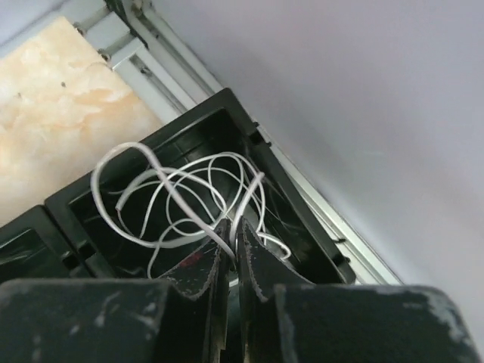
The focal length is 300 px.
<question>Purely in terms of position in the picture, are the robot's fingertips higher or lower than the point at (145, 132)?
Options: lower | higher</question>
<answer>lower</answer>
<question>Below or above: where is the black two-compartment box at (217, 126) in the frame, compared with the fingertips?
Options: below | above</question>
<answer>above</answer>
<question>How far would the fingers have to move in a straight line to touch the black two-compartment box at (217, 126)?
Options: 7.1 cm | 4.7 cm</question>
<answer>7.1 cm</answer>
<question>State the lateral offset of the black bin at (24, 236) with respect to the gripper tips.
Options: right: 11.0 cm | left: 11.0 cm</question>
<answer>left: 11.0 cm</answer>
